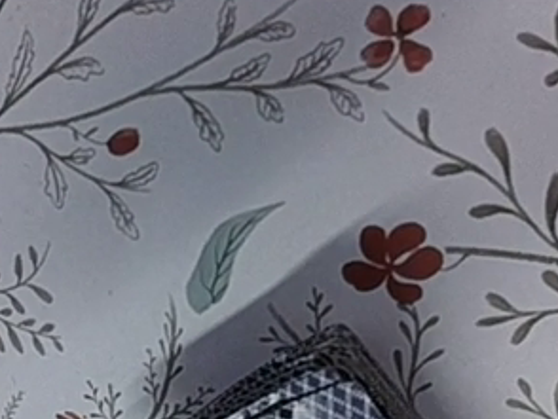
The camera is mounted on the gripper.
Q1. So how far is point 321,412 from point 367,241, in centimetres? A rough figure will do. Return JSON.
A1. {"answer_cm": 4}

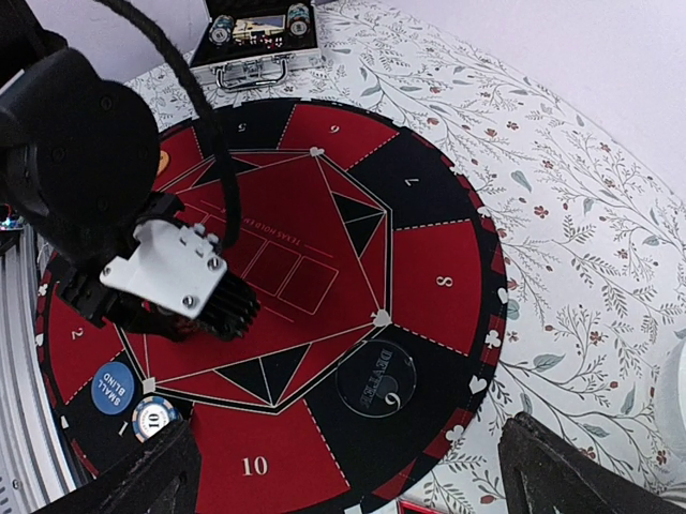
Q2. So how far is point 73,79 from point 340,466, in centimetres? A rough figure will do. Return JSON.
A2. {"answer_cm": 27}

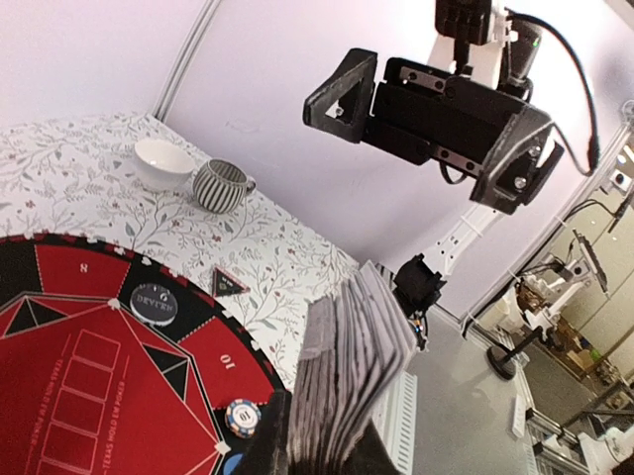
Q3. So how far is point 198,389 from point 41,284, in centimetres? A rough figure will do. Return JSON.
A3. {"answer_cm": 22}

